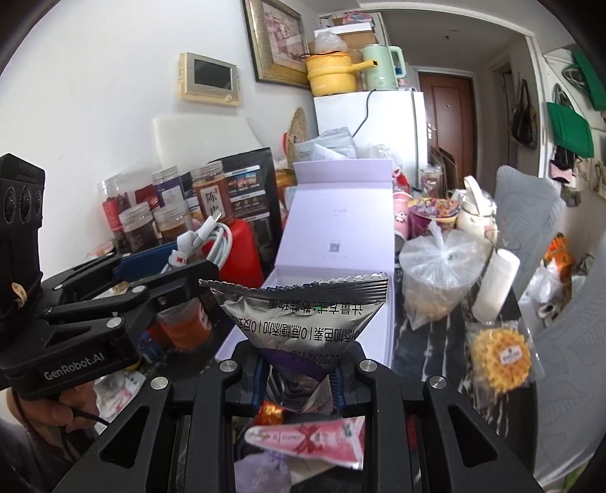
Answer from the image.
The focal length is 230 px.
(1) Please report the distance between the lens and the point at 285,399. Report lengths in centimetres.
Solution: 9.2
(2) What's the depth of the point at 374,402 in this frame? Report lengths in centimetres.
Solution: 6.0
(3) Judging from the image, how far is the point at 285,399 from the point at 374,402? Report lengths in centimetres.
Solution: 4.7
